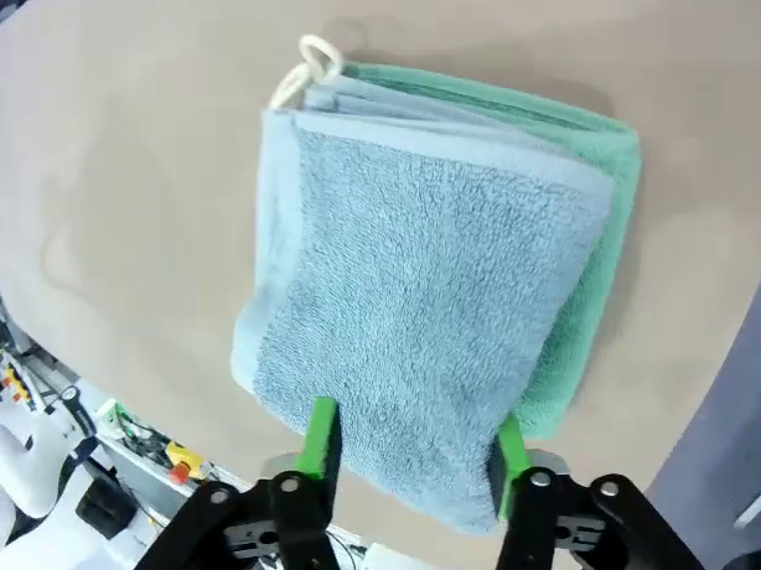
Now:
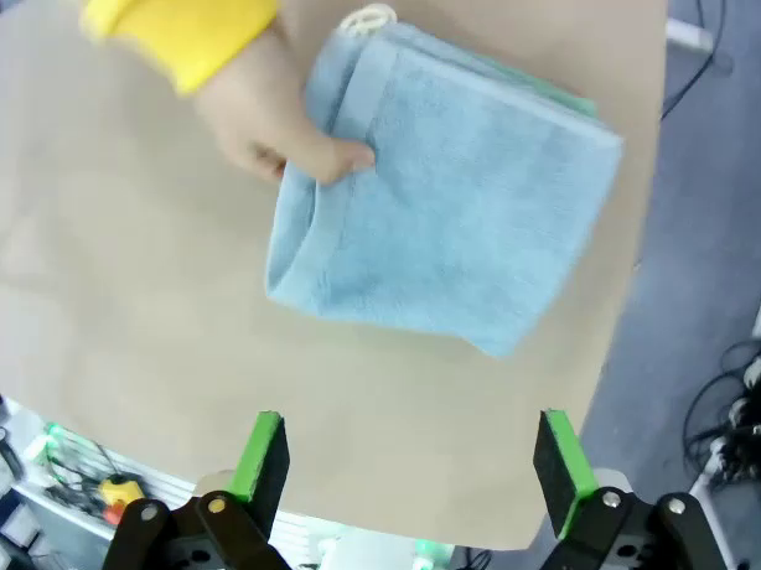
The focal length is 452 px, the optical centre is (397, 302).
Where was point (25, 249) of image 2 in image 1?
[60, 251]
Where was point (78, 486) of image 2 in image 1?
[147, 441]
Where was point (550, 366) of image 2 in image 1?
[596, 463]
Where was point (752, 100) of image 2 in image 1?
out of view
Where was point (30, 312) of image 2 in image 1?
[75, 307]
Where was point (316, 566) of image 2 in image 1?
[361, 549]
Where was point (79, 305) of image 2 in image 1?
[114, 311]
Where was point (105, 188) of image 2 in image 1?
[113, 208]
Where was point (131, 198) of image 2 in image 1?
[137, 222]
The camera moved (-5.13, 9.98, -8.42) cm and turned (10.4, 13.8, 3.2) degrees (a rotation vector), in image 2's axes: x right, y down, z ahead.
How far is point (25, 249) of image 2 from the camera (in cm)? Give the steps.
Match in image 1: (60, 251)
Lens distortion: too large to triangulate
Depth ≈ 42.0 cm
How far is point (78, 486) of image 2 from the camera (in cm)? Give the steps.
Match in image 1: (147, 441)
Lens distortion: too large to triangulate
Depth ≈ 77.3 cm
